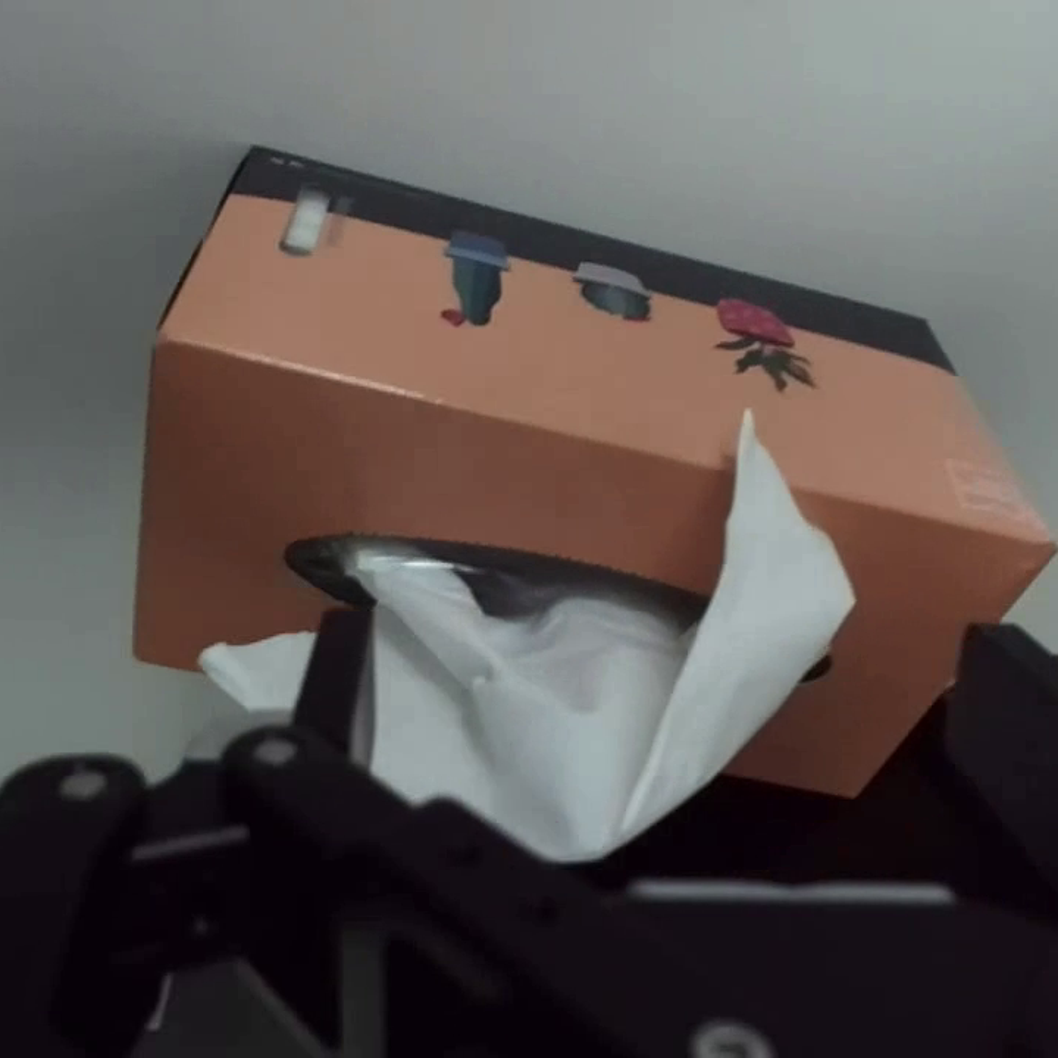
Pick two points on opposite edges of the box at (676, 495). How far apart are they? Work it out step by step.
Actual size ≈ 23.4 cm
Opposite edges: (151, 395), (1043, 566)
Size in pixels = √((1043 − 151)² + (566 − 395)²) = 908 px
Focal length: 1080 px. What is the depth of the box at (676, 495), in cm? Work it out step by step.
Depth = focal length × actual size / size in pixels = 1080 × 23.4 / 908 = 27.8 cm
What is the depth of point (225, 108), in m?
0.336
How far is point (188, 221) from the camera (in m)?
0.360
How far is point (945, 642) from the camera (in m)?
0.304
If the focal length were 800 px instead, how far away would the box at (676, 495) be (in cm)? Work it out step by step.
Depth = focal length × actual size / size in pixels = 800 × 23.4 / 908 = 20.6 cm
